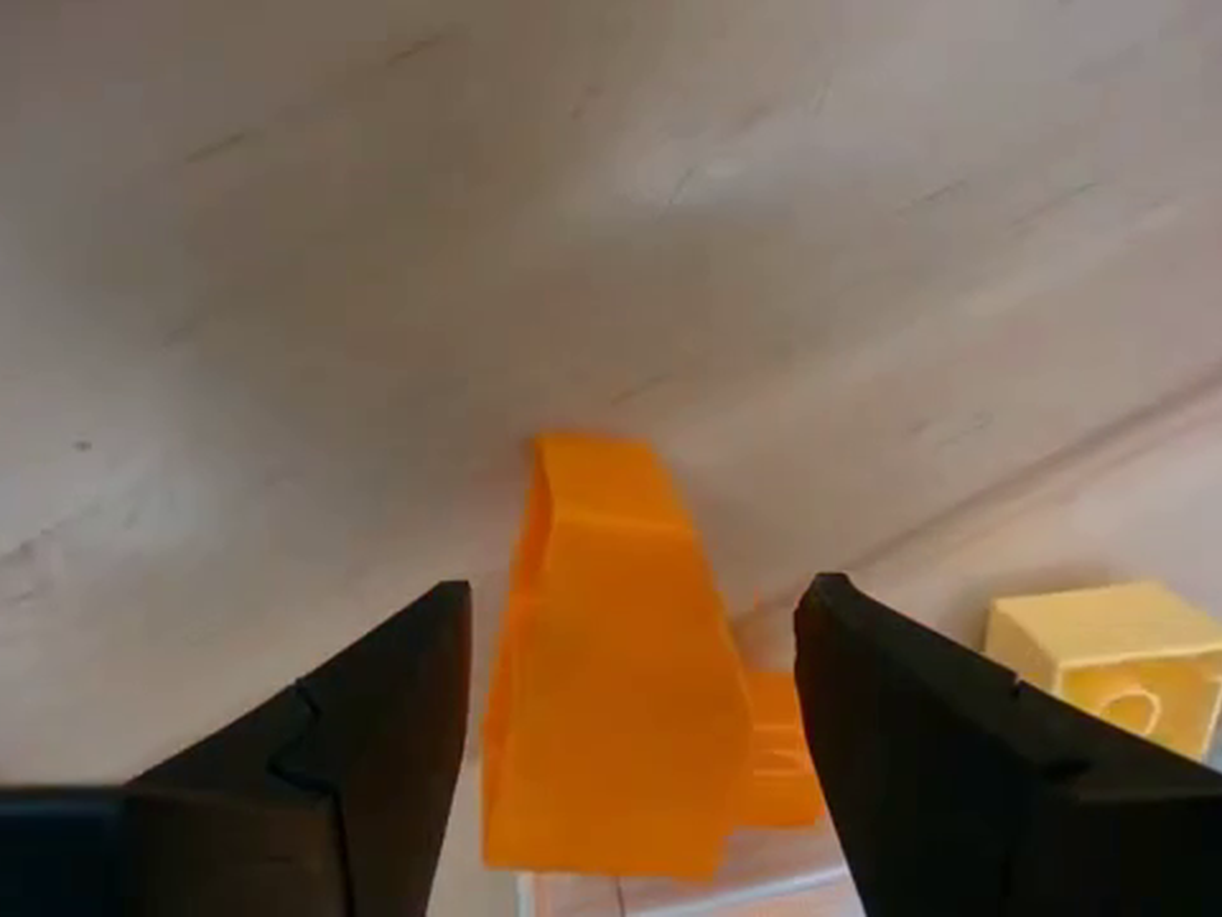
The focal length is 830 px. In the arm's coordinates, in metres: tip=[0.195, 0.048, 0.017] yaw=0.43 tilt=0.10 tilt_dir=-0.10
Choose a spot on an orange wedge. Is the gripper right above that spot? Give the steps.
Orange wedge: at (612, 648)
Going straight down, the gripper lands at: (632, 610)
Gap right in the image ≈ -0.003 m
Gap up in the image ≈ -0.002 m
Image right, in the arm's axes = (cos(yaw), sin(yaw)) = (cos(0.43), sin(0.43)) = (0.909, 0.417)
Image up, in the arm's axes = (-sin(yaw), cos(yaw)) = (-0.417, 0.909)
Move = gap right × image right + gap up × image up = -0.003 × (0.909, 0.417) + (-0.002) × (-0.417, 0.909) = (-0.002, -0.003) m
Goal = tip + move = (0.195, 0.048) + (-0.002, -0.003) = (0.193, 0.045) m
Distance to move = √((-0.002)² + (-0.003)²) = 0.004 m
Lined up (within 0.02 m)? 0.004 < 0.02, so yes
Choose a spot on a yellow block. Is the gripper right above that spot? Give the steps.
Yellow block: at (1113, 655)
Going straight down, the gripper lands at: (632, 610)
Gap right in the image ≈ 0.083 m
Gap up in the image ≈ -0.021 m
Image right, in the arm's axes = (cos(yaw), sin(yaw)) = (cos(0.43), sin(0.43)) = (0.909, 0.417)
Image up, in the arm's axes = (-sin(yaw), cos(yaw)) = (-0.417, 0.909)
Move = gap right × image right + gap up × image up = 0.083 × (0.909, 0.417) + (-0.021) × (-0.417, 0.909) = (0.084, 0.016) m
Goal = tip + move = (0.195, 0.048) + (0.084, 0.016) = (0.279, 0.064) m
Distance to move = √(0.084² + 0.016²) = 0.086 m
Lined up (within 0.02 m)? 0.086 ≥ 0.02, so no
